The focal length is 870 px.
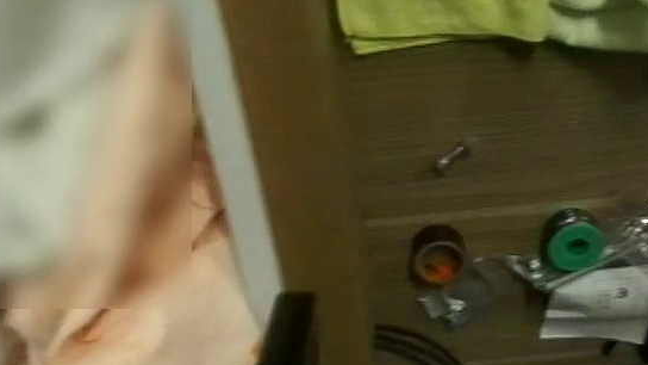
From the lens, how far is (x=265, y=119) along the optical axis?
41.5 centimetres

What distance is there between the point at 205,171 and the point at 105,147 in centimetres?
4.4

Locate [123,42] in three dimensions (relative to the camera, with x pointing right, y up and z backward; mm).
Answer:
(-72, 51, -327)

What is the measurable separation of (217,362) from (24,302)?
0.248ft

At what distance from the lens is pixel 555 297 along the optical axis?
2.552 feet

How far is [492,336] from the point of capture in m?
0.817

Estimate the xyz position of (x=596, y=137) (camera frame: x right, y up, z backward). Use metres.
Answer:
(0.227, 0.037, -0.715)

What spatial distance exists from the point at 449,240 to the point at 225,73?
1.534 feet

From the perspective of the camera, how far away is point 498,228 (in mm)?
756

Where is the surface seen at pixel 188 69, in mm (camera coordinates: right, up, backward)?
(-49, 41, -326)

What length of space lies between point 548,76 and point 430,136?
4.16 inches

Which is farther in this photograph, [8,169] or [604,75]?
[604,75]

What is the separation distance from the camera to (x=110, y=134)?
12.63 inches

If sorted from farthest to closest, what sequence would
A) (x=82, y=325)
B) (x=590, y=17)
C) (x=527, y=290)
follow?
(x=527, y=290) → (x=590, y=17) → (x=82, y=325)

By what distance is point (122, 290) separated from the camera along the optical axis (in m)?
0.325

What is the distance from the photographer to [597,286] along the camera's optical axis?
77.4cm

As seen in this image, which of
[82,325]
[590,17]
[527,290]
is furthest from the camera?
[527,290]

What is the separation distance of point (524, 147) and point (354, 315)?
11.87 inches

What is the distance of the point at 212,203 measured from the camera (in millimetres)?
355

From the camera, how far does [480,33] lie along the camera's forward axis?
656 millimetres

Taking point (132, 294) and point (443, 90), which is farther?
point (443, 90)

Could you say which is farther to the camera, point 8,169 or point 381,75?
point 381,75

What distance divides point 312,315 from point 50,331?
0.207 meters
